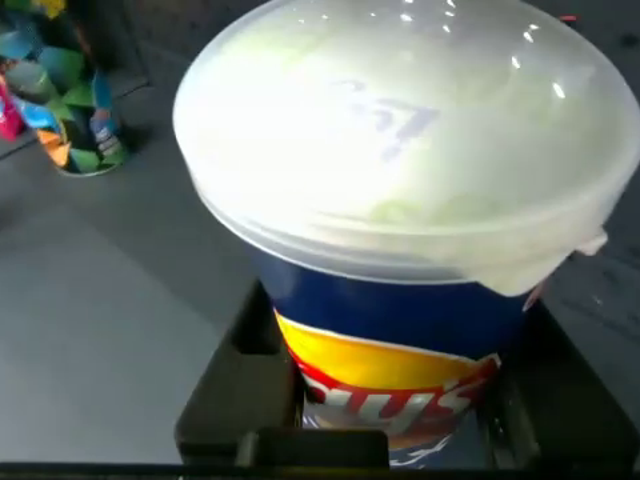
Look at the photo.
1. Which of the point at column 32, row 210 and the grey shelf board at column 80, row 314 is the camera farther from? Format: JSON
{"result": "point at column 32, row 210"}
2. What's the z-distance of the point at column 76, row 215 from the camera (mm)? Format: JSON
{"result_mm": 350}
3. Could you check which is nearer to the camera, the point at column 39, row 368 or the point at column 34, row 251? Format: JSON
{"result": "point at column 39, row 368"}
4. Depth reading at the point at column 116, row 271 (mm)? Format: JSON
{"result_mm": 312}
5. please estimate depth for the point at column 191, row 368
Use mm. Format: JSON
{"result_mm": 262}
